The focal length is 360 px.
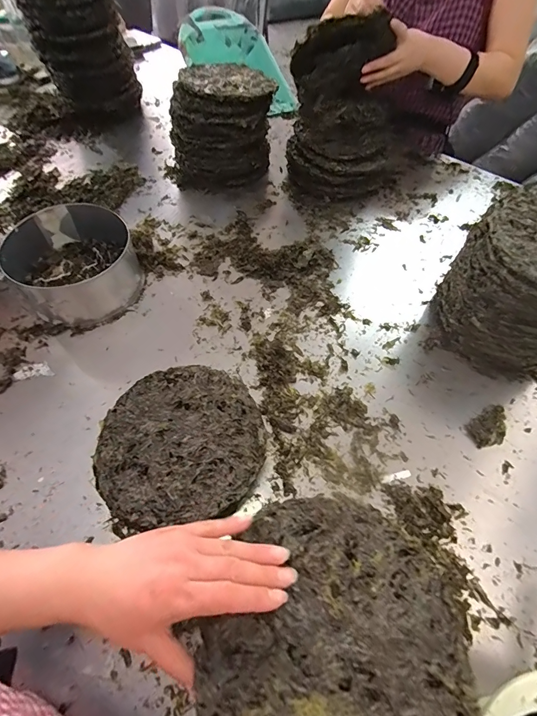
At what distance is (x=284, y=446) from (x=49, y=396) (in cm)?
33.1

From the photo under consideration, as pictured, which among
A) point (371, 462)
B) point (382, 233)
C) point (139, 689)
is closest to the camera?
point (139, 689)

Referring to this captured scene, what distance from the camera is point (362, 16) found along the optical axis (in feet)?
1.946

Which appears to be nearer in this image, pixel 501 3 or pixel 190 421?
pixel 190 421

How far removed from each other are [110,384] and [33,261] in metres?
0.283

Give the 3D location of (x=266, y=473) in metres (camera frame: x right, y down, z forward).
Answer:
(-0.003, 0.143, 0.465)

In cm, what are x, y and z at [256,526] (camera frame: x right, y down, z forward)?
(-1.1, 14.9, 33.4)

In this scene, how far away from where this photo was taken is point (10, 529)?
0.423 meters

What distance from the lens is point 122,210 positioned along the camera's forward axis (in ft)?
2.412

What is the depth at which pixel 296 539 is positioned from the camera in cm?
32.5

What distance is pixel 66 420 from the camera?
48.8 centimetres

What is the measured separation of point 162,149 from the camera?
86.3cm

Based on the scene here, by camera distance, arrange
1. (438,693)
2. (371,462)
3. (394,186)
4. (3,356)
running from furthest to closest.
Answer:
(394,186)
(3,356)
(371,462)
(438,693)

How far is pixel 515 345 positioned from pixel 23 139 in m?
1.153

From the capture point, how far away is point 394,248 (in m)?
0.698

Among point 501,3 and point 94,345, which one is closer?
point 94,345

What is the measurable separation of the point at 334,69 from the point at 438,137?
455 mm

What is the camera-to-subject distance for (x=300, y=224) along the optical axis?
28.48 inches

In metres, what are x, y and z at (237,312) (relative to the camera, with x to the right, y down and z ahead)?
(-0.051, -0.078, 0.600)

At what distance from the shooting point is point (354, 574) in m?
0.309

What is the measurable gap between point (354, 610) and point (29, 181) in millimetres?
937

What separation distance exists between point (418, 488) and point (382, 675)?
22.5 centimetres

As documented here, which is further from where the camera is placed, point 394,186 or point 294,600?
point 394,186
